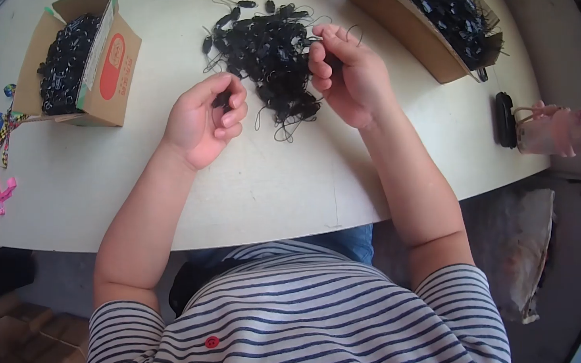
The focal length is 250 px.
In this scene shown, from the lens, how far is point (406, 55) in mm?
320

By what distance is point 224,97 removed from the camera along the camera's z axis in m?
0.241

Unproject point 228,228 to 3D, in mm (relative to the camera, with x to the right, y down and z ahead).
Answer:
(-80, 62, 307)

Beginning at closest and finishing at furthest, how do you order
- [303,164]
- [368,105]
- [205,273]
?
[368,105], [303,164], [205,273]

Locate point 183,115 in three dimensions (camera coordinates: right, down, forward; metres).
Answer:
(-0.104, -0.065, 0.216)

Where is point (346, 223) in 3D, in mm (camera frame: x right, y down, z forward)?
(76, 57, 323)

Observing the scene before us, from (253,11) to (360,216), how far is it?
33.5 centimetres

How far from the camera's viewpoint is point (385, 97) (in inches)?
8.59

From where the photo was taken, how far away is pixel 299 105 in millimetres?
307

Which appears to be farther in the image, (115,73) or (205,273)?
(205,273)

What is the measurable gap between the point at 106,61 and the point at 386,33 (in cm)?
39.9

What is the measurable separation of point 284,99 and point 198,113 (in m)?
0.122

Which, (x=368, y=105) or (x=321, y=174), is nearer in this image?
(x=368, y=105)

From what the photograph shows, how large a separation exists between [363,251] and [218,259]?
0.290 m

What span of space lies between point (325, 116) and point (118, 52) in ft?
0.958

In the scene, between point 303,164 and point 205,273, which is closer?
point 303,164

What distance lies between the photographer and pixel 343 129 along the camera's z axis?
1.045 feet

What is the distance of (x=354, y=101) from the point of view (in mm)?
230

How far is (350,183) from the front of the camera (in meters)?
0.323

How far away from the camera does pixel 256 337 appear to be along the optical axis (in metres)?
0.188

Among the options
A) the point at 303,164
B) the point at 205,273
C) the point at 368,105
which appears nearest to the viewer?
the point at 368,105

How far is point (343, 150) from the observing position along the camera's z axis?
32.0cm

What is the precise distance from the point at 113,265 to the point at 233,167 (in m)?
0.200
